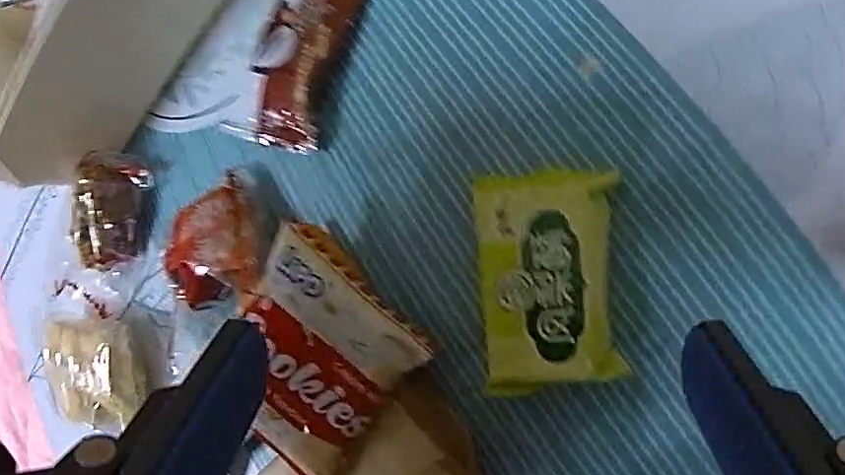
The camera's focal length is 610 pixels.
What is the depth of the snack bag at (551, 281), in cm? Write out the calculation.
Physical span: about 6.5 cm
Opposite edges: (544, 171), (559, 382)
Span in the image = sqrt((559 - 544)^2 + (382 - 171)^2) = 212 px
Distance from the camera = focal length * physical span / span in the image = 610 * 6.5 / 212 = 18.7 cm
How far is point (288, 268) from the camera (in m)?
0.197
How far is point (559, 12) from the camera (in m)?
0.209
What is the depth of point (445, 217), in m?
0.215
